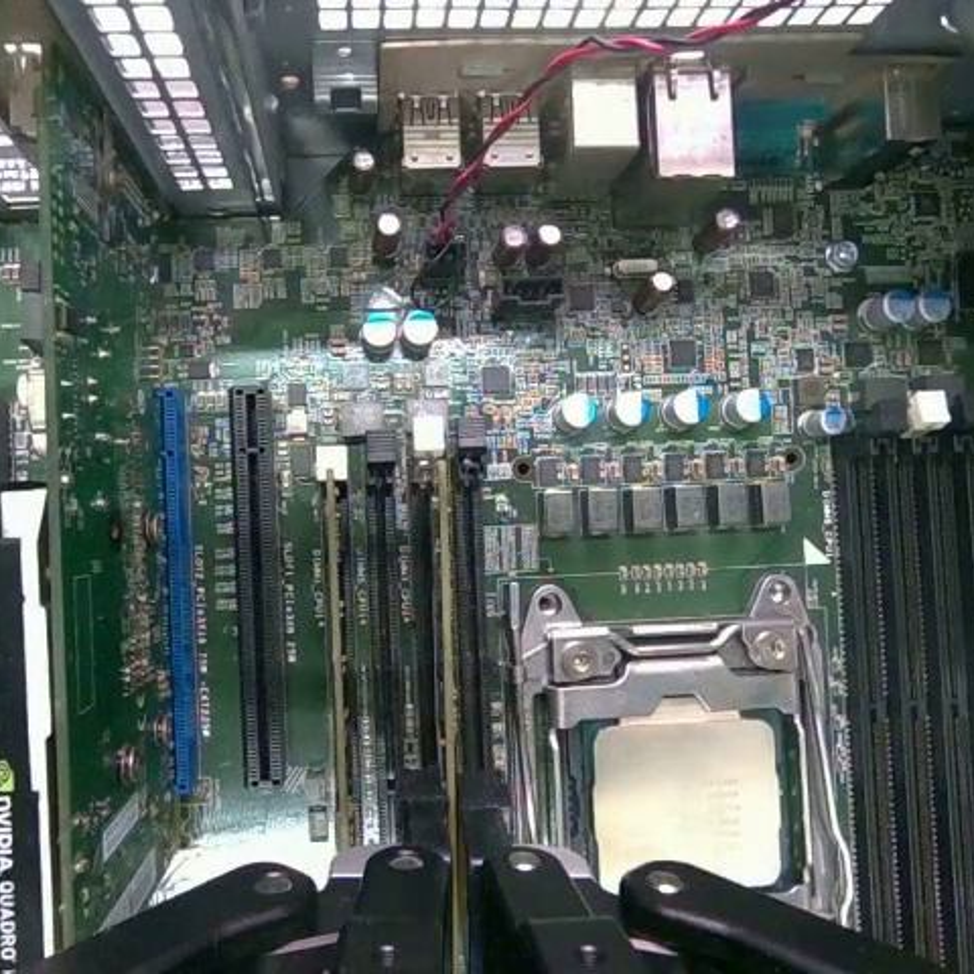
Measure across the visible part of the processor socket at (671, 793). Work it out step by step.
True size ≈ 4.4 cm
Edges: (592, 797), (781, 789)
Size in the image = √((781 - 592)² + (797 - 789)²) = 189 px
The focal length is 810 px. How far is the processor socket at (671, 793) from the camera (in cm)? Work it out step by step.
Distance from the camera = focal length × true size / size in the image = 810 × 4.4 / 189 = 18.9 cm
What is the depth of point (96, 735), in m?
0.13
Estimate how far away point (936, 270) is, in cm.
19.8
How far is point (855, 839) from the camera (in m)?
0.19
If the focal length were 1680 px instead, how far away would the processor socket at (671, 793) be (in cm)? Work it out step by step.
Distance from the camera = focal length × true size / size in the image = 1680 × 4.4 / 189 = 39.1 cm
